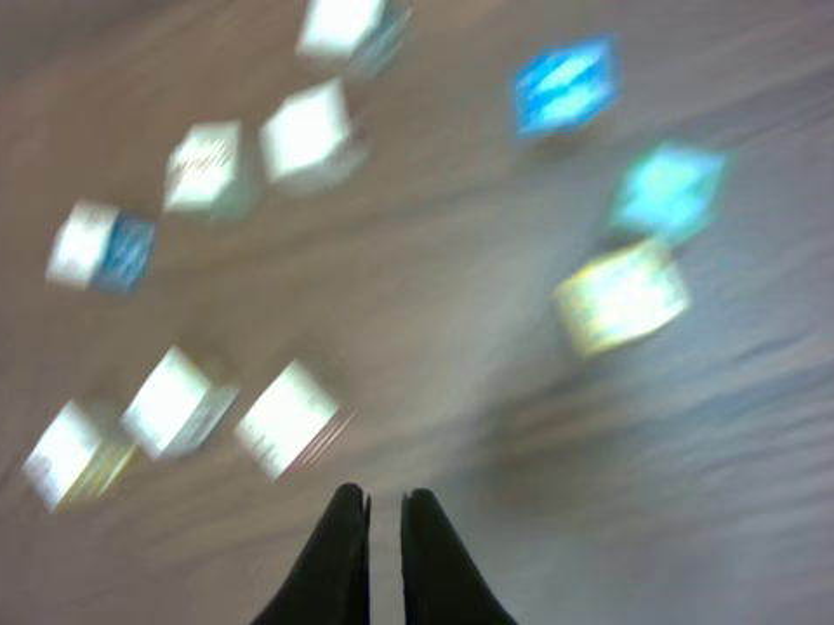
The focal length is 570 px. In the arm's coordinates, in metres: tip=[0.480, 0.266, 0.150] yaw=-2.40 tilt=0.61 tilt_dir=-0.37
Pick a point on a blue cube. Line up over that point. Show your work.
Blue cube: pixel (565, 85)
Spot straight below the gripper: (509, 432)
Error right in the picture ~ 0.028 m
Error up in the picture ~ 0.137 m
Picture right, in the arm's axes = (cos(yaw), sin(yaw)) = (cos(-2.40), sin(-2.40)) = (-0.737, -0.675)
Picture up, in the arm's axes = (-sin(yaw), cos(yaw)) = (0.675, -0.737)
Move = error right * picture right + error up * picture up = 0.028 * (-0.737, -0.675) + 0.137 * (0.675, -0.737) = (0.072, -0.120) m
Goal = tip + move = (0.480, 0.266) + (0.072, -0.120) = (0.552, 0.146) m
Length of the move = sqrt(0.072**2 + (-0.120)**2) = 0.140 m
Lined up before the move (within 0.02 m)? 0.140 >= 0.02, so no
